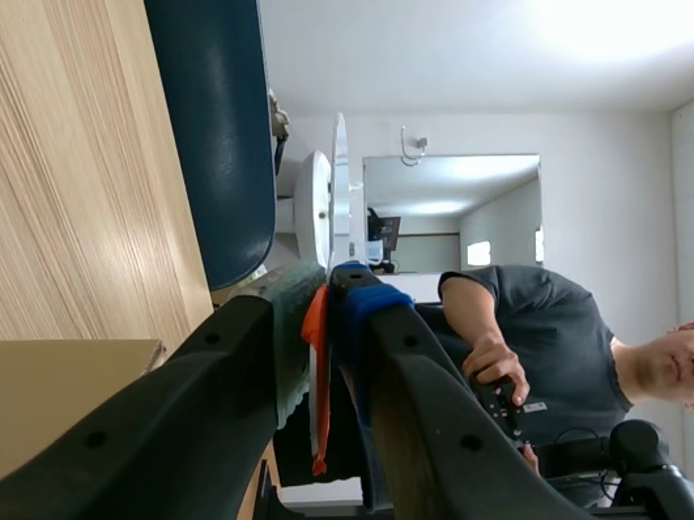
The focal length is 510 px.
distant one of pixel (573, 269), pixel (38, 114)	pixel (573, 269)
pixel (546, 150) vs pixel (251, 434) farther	pixel (546, 150)
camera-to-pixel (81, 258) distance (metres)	0.3
